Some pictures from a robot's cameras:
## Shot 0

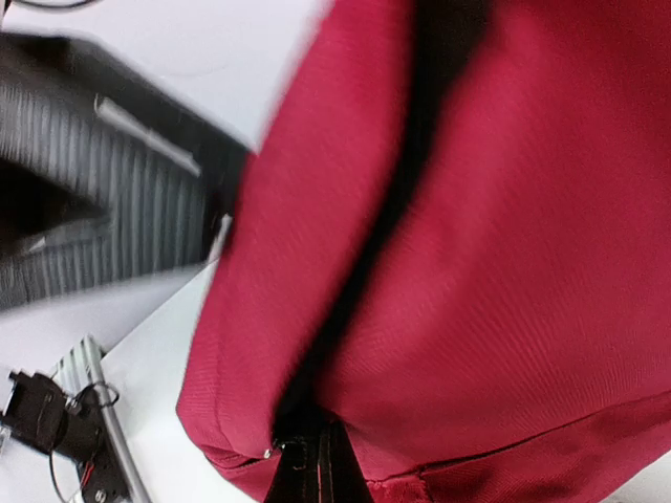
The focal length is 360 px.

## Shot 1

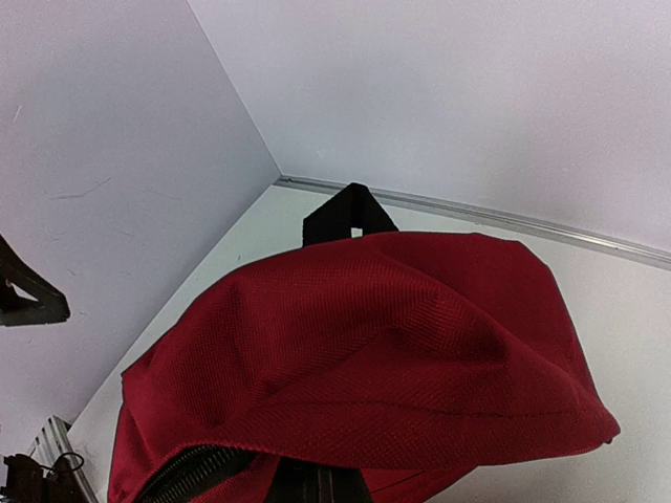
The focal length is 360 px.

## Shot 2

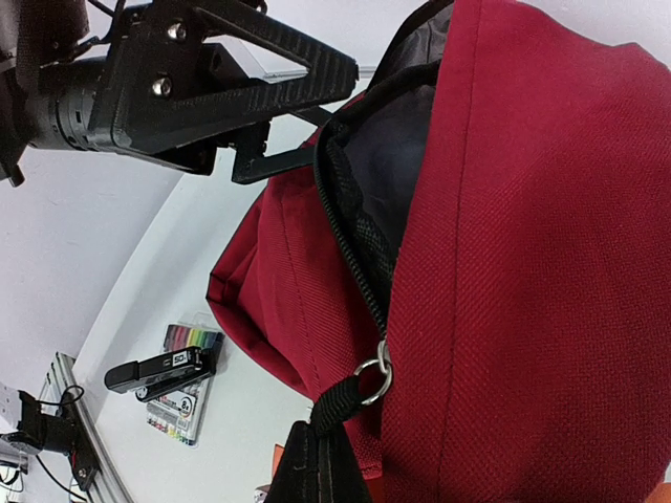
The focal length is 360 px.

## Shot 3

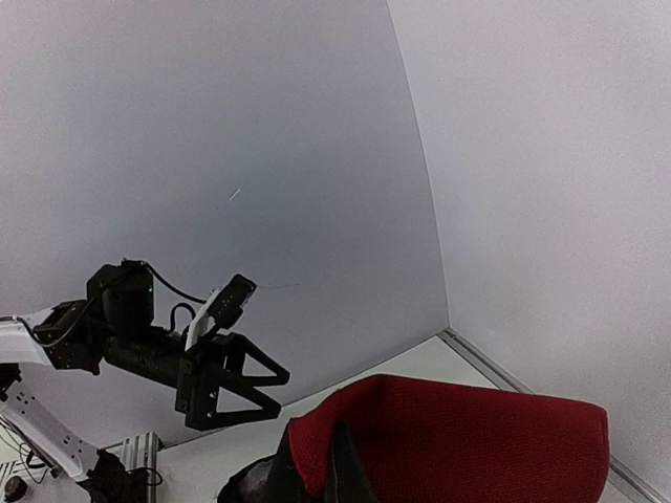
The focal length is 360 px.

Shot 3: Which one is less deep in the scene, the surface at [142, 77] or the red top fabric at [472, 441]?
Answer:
The red top fabric at [472, 441]
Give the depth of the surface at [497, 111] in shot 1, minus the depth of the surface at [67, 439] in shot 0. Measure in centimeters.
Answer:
10.4 cm
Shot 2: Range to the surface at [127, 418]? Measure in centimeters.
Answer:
Roughly 43.4 cm
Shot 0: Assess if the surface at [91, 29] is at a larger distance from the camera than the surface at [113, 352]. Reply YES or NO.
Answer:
NO
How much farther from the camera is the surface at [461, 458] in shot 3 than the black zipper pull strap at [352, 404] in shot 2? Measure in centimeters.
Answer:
2.5 cm
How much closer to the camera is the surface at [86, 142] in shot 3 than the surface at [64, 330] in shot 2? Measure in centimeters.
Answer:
8.0 cm
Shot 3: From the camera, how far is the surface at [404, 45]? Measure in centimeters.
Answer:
Roughly 60.7 cm
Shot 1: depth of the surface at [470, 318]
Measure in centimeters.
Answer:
Roughly 9.7 cm
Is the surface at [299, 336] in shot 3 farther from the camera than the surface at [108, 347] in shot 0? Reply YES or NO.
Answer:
YES
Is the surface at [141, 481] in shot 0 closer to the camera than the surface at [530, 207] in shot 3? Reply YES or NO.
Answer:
YES
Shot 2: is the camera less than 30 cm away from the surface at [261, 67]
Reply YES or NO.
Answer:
NO
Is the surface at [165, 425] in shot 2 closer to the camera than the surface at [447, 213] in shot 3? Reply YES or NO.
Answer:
YES
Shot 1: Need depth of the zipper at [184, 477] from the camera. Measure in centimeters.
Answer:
Roughly 7.9 cm
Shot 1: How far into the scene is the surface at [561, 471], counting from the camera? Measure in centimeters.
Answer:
Roughly 26.5 cm
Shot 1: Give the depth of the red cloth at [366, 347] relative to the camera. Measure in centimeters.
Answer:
Roughly 10.2 cm
